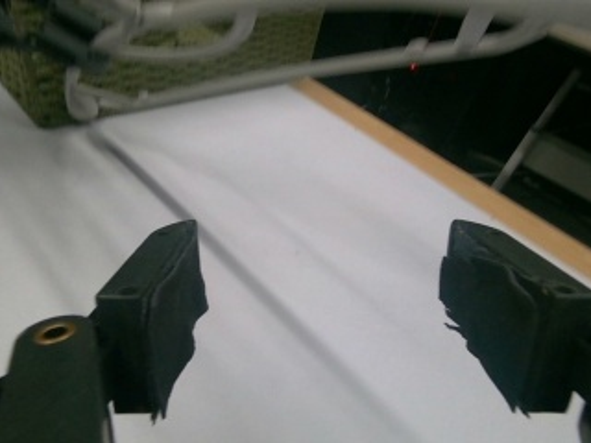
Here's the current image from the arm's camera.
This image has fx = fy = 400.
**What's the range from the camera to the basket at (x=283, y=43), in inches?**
20.6 in, roughly.

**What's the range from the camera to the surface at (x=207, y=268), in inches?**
11.5 in, roughly.

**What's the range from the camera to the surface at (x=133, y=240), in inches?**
11.6 in, roughly.

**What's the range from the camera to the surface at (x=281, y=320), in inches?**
10.8 in, roughly.

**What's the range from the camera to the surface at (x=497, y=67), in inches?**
59.3 in, roughly.

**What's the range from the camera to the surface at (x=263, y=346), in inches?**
10.1 in, roughly.

